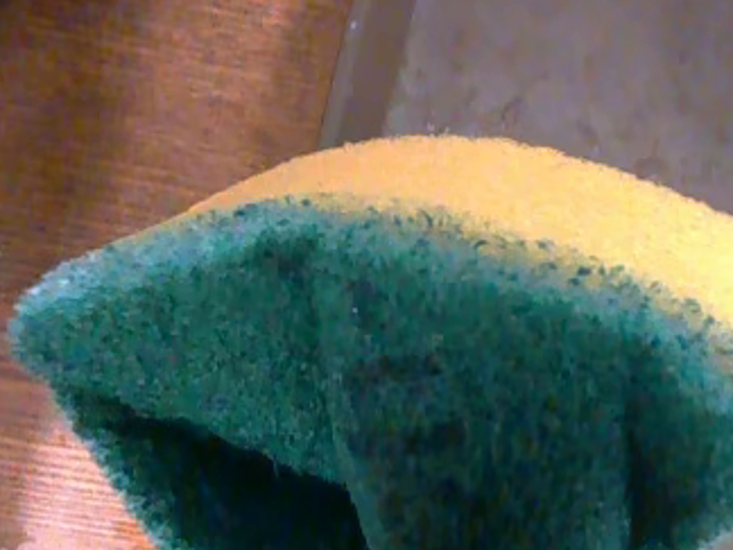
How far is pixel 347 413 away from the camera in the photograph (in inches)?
2.41

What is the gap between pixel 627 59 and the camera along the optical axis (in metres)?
0.188

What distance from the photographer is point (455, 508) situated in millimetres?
60

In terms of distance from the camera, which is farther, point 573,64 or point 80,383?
point 573,64

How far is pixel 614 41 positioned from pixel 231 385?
16.0 centimetres

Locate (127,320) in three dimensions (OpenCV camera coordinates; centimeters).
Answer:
(-2.0, 0.4, 6.6)

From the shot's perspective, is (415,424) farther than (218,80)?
No

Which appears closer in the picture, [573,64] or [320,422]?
[320,422]

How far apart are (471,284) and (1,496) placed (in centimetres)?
18.7

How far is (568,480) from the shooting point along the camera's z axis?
59 mm

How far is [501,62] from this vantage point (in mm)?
190

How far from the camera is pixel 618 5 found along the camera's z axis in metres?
0.188

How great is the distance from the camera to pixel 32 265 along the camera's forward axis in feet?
0.649

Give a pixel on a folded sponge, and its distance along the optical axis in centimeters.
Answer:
(462, 419), 5.8 centimeters

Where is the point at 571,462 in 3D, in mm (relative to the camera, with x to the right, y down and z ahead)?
(17, 16, 58)

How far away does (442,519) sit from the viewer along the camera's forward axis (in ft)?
0.199

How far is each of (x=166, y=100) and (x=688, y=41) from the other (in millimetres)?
135

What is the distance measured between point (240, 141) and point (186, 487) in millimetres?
133
